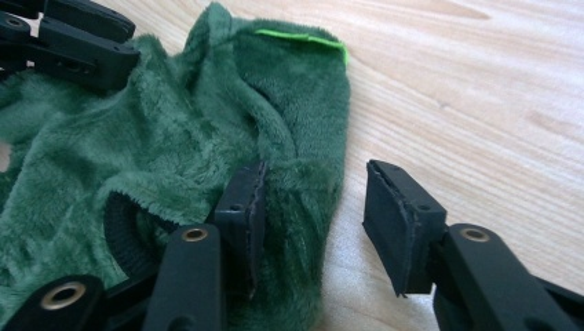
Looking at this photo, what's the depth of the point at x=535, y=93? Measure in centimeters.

13.4

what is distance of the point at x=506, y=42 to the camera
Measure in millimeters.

148

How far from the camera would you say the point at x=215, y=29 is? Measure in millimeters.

131

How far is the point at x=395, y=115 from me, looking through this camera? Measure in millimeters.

139

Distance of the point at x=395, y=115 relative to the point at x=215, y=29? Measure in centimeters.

9.0

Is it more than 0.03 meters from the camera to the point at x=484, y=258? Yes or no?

Yes.

